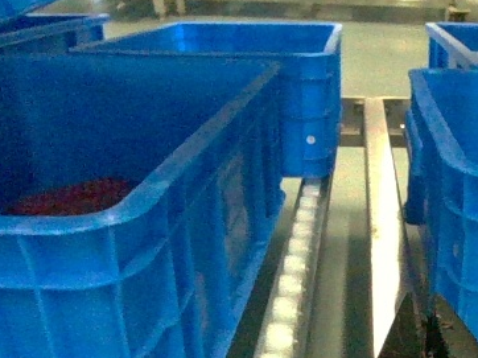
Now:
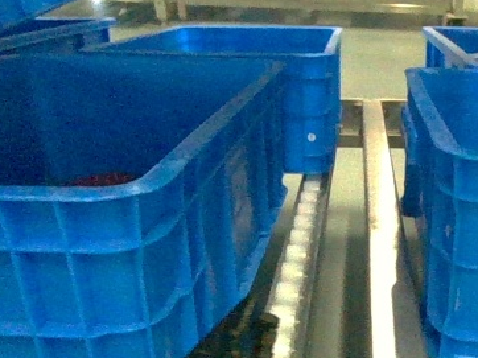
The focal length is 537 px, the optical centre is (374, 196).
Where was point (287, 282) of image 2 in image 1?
[285, 296]
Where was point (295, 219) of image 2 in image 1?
[293, 227]
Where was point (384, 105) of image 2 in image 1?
[386, 103]
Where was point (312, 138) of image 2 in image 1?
[311, 140]
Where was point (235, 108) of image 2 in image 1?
[228, 117]
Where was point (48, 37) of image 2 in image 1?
[37, 35]
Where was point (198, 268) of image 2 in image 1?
[187, 294]
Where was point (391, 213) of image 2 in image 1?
[393, 221]
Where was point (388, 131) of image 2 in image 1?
[390, 130]
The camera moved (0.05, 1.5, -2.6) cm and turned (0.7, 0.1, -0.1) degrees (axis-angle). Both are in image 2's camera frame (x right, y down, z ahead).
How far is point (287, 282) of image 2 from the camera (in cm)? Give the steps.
Same point in image 1: (285, 296)
Lens distortion: small
With the camera's turn undone = (285, 296) rotated by (-0.7, -0.1, 0.1) degrees = (284, 303)
Disparity in y = 303 - 282 = 21 px
Pixels from centre = 303 - 196 = 107 px
Depth = (focal length · move down - pixels from centre · move ahead) / disparity = (537 · 1.5 - 107 · (-2.6)) / 21 = (805.5 - (-278.2)) / 21 = 1083.7 / 21 = 51.6 cm
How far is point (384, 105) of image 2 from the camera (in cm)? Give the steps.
Same point in image 1: (386, 103)
Lens distortion: small
With the camera's turn undone = (386, 103) rotated by (-0.7, -0.1, 0.1) degrees = (385, 110)
Disparity in y = 110 - 105 = 5 px, too small to triangulate
Estimated depth ≈ 110.0 cm
